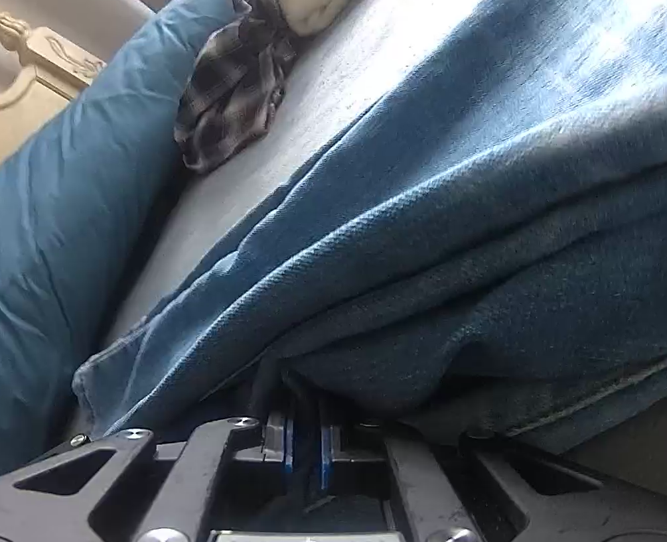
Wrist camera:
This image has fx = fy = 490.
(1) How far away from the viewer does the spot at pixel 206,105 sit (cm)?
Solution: 55.4 centimeters
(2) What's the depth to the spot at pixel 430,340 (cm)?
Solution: 9.6 centimeters
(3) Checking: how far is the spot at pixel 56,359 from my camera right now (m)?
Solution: 0.505 meters
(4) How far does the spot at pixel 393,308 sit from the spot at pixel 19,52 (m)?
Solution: 1.478 meters
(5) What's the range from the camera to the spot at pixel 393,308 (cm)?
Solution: 9.4 centimeters
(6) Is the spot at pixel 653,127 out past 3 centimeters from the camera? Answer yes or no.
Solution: yes
